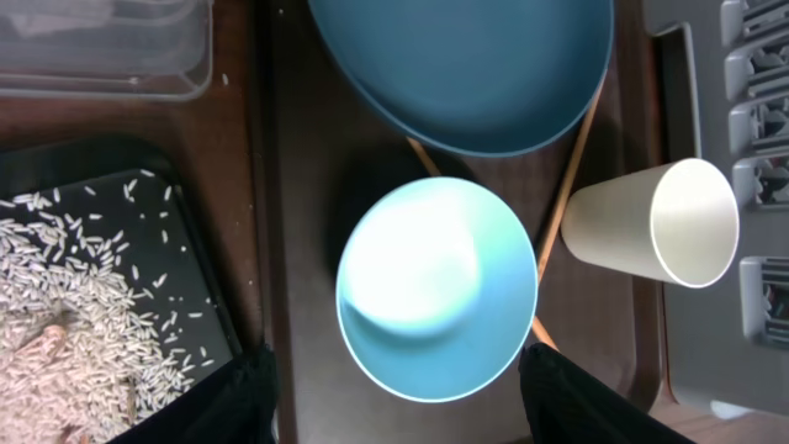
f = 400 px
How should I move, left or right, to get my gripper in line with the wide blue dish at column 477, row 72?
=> right
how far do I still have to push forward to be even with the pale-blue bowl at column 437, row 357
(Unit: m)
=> 0.110 m
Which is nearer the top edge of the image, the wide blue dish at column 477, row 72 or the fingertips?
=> the wide blue dish at column 477, row 72
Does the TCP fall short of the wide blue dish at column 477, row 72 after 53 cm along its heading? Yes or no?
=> no
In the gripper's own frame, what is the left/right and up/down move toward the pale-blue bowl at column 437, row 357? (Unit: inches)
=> right by 1.0 in; down by 4.2 in
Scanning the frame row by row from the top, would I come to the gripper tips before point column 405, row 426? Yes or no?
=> yes
